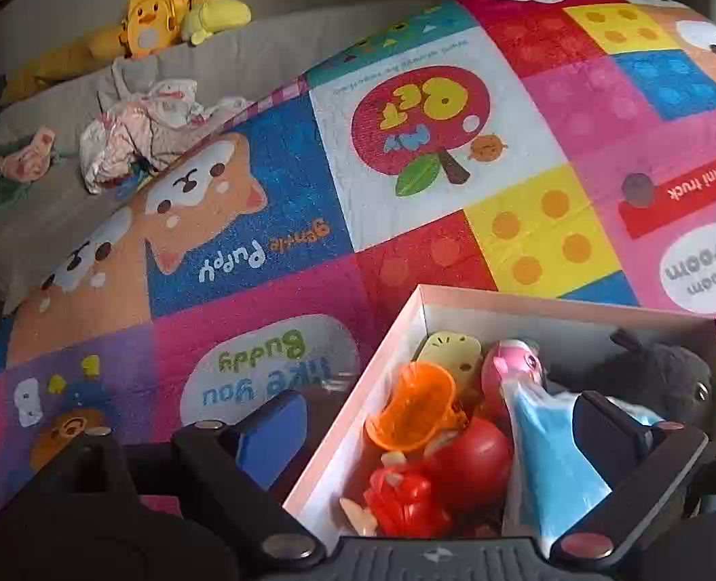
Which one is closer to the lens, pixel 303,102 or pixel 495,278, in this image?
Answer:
Closer: pixel 495,278
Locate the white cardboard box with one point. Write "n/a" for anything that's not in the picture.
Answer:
567,310
